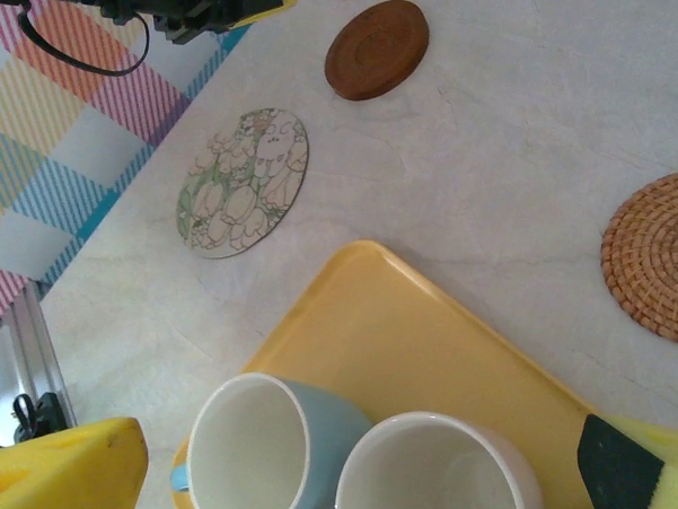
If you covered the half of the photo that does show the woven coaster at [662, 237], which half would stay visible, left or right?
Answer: left
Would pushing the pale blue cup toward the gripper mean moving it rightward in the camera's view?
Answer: yes
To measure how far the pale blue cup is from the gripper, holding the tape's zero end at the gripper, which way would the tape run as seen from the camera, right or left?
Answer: left
